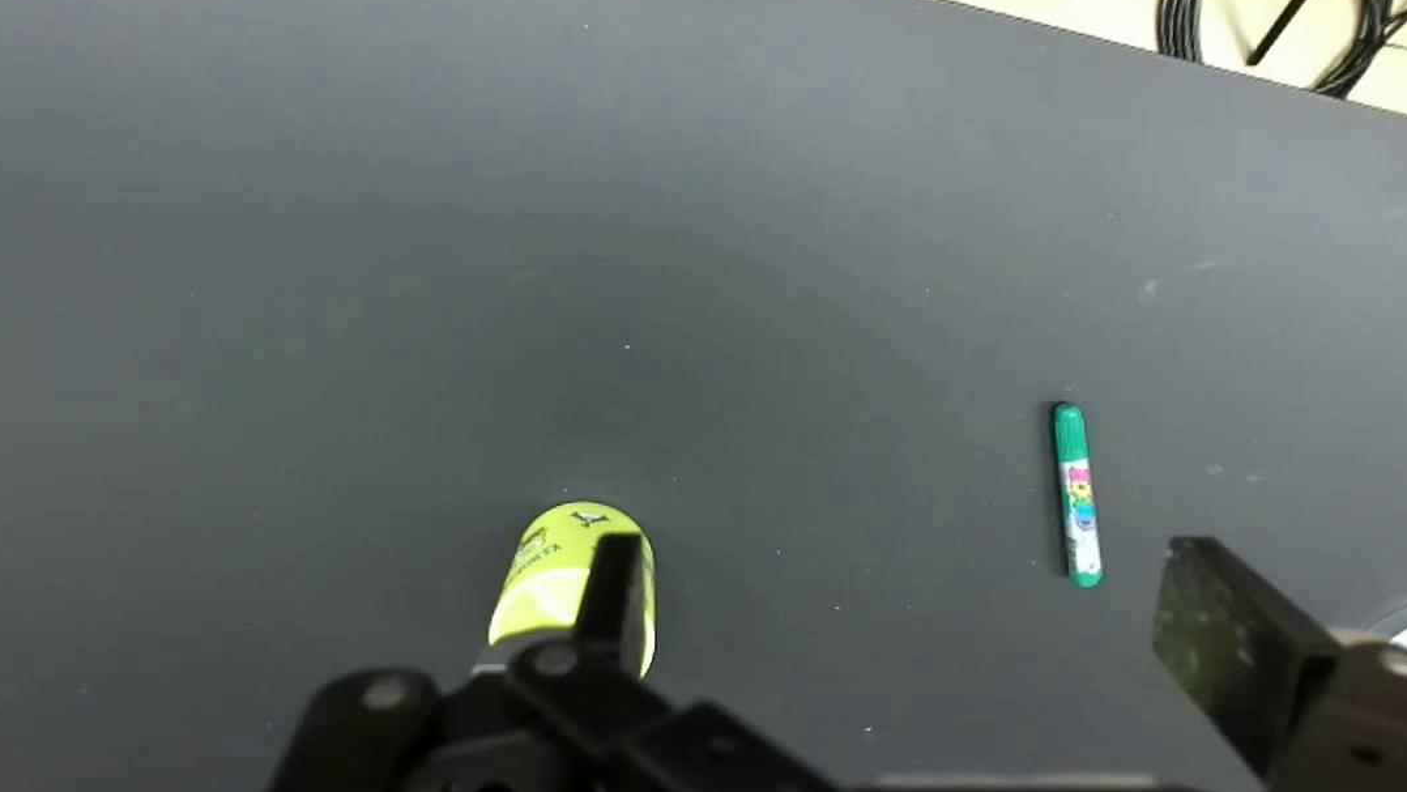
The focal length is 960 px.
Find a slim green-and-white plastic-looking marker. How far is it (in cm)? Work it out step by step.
Location: (1081, 506)
Opposite edges: (1066, 403), (1086, 588)
Size in the image = sqrt((1086 - 1066)^2 + (588 - 403)^2) = 186 px
Real size ≈ 12.0 cm
Depth = focal length * real size / size in the image = 960 * 12.0 / 186 = 61.9 cm
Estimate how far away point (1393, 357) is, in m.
0.587
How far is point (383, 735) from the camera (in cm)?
10.0
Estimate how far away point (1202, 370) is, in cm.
58.1
